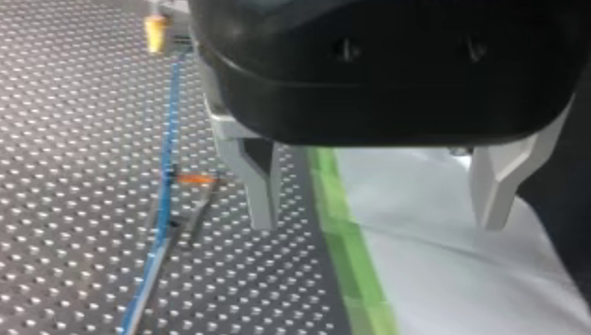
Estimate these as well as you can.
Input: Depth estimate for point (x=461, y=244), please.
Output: Around 71.1 cm
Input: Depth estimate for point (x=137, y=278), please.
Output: Around 47.4 cm
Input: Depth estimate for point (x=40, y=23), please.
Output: Around 74.1 cm
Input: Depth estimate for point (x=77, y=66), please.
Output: Around 69.5 cm
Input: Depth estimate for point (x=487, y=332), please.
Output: Around 58.9 cm
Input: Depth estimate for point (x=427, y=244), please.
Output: Around 67.6 cm
